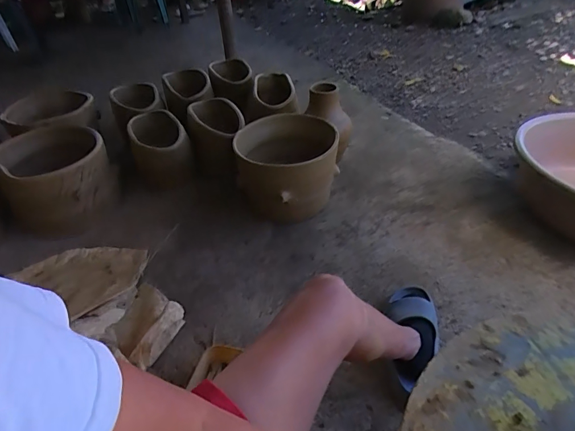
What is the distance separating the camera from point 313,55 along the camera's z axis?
2.69 metres

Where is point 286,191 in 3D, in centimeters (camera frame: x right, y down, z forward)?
(-0.4, -6.8, 113.4)

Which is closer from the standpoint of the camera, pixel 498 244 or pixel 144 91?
pixel 498 244

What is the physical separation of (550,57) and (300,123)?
1.83 meters

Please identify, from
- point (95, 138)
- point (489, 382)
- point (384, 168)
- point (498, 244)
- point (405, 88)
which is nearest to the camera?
point (489, 382)

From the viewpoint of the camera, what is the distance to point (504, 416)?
1.396 ft

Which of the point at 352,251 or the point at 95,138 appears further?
the point at 95,138

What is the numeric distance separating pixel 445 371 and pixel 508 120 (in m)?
1.64

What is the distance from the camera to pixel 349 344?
0.53 m

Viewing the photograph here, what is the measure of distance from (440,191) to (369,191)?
0.751 ft

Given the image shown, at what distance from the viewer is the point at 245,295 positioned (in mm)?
1016

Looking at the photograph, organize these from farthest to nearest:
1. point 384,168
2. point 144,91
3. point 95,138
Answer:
point 144,91, point 384,168, point 95,138

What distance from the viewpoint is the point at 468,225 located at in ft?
3.81

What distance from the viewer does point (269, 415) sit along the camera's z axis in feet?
1.48

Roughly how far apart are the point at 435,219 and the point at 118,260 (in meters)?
0.95

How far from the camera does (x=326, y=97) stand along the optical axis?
1.32 metres

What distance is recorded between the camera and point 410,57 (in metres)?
2.45

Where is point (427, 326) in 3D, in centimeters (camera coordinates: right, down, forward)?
(28.7, 22.9, 80.8)

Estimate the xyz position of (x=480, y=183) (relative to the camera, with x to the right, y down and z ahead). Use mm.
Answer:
(656, -107, 1335)

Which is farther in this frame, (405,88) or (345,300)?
(405,88)

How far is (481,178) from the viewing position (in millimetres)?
1367

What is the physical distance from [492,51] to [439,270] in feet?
6.31

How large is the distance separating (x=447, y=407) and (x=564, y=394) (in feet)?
0.43
